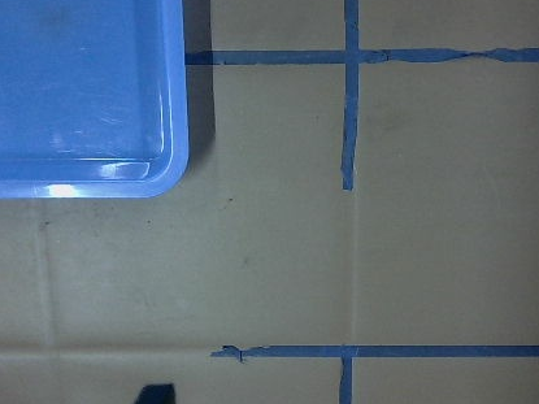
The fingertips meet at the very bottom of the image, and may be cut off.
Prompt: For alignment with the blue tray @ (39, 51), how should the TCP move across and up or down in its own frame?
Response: 216 mm left, 119 mm up

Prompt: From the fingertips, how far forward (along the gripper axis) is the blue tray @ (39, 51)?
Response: 304 mm

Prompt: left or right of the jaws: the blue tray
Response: left

